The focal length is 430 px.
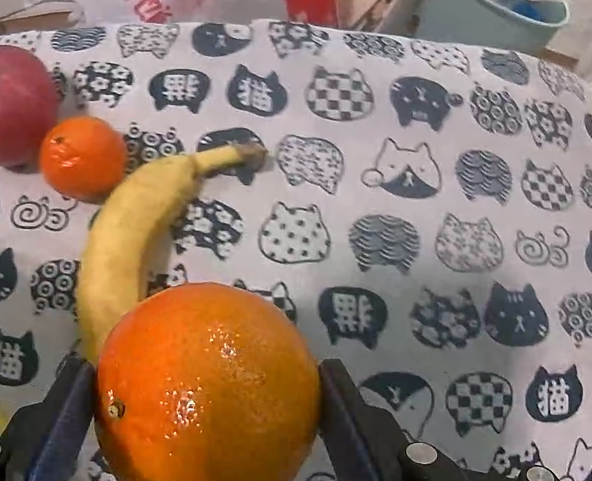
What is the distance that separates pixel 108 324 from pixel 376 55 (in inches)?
8.76

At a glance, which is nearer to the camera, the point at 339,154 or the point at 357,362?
the point at 357,362

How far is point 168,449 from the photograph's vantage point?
0.277 ft

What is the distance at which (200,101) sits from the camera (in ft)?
0.842

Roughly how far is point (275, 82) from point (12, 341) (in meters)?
0.219

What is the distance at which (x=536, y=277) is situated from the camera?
23.2 centimetres

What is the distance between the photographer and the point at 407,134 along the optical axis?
0.257 metres

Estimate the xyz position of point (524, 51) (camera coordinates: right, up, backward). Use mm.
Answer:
(362, 283, -554)

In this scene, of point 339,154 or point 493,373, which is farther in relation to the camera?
point 339,154

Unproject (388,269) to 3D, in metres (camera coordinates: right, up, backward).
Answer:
(0.051, -0.015, -0.235)

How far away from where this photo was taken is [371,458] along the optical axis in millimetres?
77

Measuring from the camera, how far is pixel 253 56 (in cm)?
26.0

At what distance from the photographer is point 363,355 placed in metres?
0.215

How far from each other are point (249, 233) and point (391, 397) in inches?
4.53

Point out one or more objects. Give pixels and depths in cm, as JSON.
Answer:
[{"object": "cat-print cloth", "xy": [433, 296], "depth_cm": 23.0}]

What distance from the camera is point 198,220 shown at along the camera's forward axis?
0.232m

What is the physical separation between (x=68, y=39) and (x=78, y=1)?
453 millimetres

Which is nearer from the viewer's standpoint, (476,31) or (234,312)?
(234,312)
